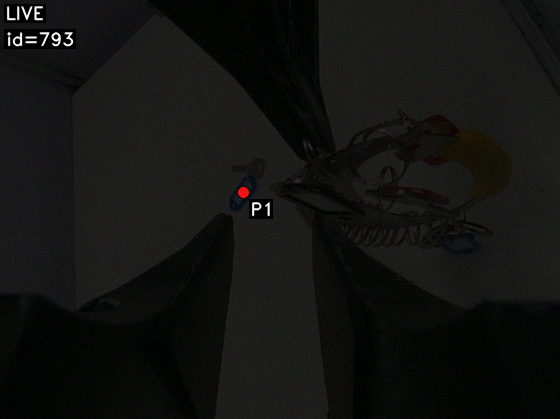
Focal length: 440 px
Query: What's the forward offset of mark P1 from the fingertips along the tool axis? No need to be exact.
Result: 0.23 m
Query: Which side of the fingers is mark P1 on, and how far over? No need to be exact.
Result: left: 0.04 m
